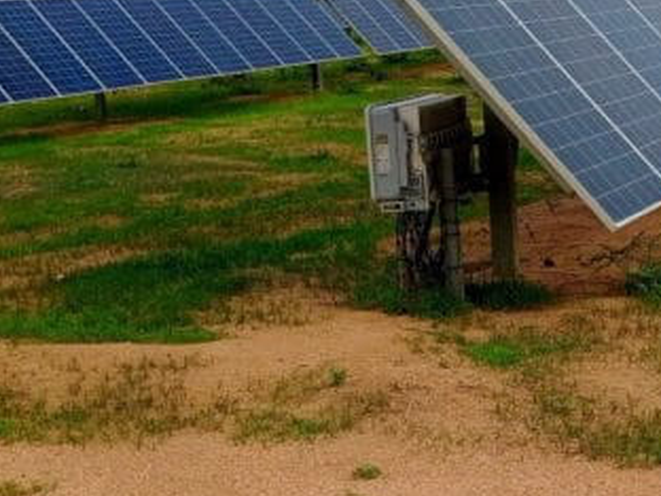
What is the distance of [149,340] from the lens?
11.7m

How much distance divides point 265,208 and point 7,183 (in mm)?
5904

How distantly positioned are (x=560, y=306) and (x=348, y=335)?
2.11 m

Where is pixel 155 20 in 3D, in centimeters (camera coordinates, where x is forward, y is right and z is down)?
(3419, -439, -572)

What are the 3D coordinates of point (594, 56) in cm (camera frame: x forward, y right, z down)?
(1342, 262, -190)

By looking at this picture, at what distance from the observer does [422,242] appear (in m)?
12.8

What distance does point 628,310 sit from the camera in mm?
11958

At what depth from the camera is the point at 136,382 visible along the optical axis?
10.4 metres

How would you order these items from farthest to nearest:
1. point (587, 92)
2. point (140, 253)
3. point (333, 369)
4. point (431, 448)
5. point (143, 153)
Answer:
point (143, 153) > point (140, 253) > point (587, 92) > point (333, 369) > point (431, 448)

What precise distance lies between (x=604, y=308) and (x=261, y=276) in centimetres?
368

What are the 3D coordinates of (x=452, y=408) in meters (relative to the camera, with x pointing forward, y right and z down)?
(9.53, 0.84, 1.10)

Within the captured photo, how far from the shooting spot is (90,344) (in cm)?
1163

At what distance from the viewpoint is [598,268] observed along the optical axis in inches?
546

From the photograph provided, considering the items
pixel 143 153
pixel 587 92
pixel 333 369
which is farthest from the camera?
pixel 143 153

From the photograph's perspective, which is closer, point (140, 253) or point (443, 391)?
point (443, 391)

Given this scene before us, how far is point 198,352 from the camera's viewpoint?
1110cm

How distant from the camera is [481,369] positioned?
1041 centimetres

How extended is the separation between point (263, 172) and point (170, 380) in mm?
12080

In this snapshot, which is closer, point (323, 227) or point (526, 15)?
point (526, 15)

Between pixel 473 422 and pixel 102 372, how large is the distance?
310cm

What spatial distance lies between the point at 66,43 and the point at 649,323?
2232cm

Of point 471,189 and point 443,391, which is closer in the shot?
point 443,391

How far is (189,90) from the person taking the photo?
133ft
